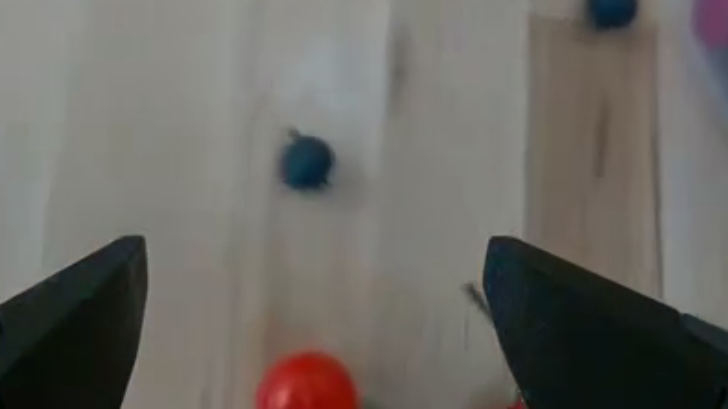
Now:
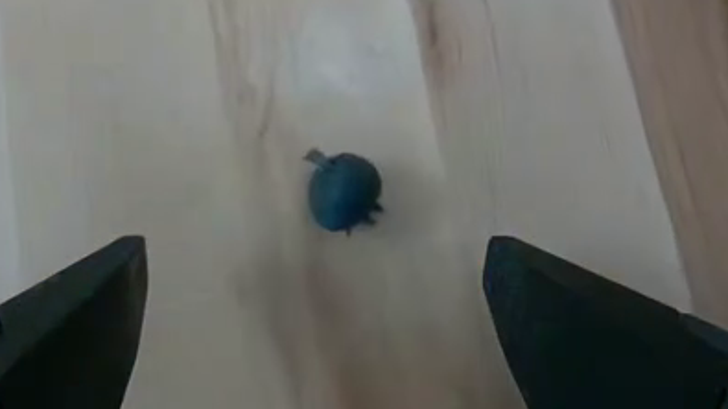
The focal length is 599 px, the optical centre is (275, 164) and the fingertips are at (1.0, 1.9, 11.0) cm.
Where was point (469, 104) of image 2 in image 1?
[409, 127]
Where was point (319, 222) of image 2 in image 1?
[284, 180]
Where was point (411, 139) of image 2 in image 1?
[362, 140]
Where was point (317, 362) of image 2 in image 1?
[257, 277]
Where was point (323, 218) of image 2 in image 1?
[287, 179]
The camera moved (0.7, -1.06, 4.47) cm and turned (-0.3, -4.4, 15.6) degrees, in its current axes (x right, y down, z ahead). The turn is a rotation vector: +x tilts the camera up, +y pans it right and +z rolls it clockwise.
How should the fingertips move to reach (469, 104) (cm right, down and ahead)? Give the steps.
Same point in image 1: (409, 127)
Lens distortion: small
Without the rotation = (409, 127) rotated by (0.3, 4.4, -15.6) degrees = (442, 81)
Shift in x = 442 - 469 = -27 px
Pixels from centre = 442 - 275 = 167 px
Depth = (focal length * move right - pixels from centre * move ahead) / shift = (599 * 0.7 - 167 * 4.47) / (-27) = (419.3 - 746.49) / (-27) = -327.19 / (-27) = 12.1 cm
Right of the camera = (x - centre x) * depth / focal length = (469 - 275) * 12.1 / 599 = 3.9 cm
Down from the camera = (y - centre y) * depth / focal length = (104 - 164) * 12.1 / 599 = -1.2 cm
Offset = (right, down, depth) - fingertips = (3.9, -1.2, 12.1) - (1.0, 1.9, 11.0) = (2.9, -3.1, 1.1) cm
Between the fingers? no
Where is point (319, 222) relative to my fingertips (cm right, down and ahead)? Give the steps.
Same point in image 1: (284, 180)
Lens distortion: small
Without the rotation = (284, 180) rotated by (0.3, 4.4, -15.6) degrees = (333, 168)
Shift in y = 168 - 222 = -54 px
Pixels from centre = 168 - 164 = 4 px
Depth = (focal length * move down - pixels from centre * move ahead) / shift = (599 * (-1.06) - 4 * 4.47) / (-54) = (-634.94 - 17.88) / (-54) = -652.82 / (-54) = 12.1 cm
Right of the camera = (x - centre x) * depth / focal length = (319 - 275) * 12.1 / 599 = 0.9 cm
Down from the camera = (y - centre y) * depth / focal length = (222 - 164) * 12.1 / 599 = 1.2 cm
Offset = (right, down, depth) - fingertips = (0.9, 1.2, 12.1) - (1.0, 1.9, 11.0) = (-0.1, -0.7, 1.1) cm
Between the fingers? maybe
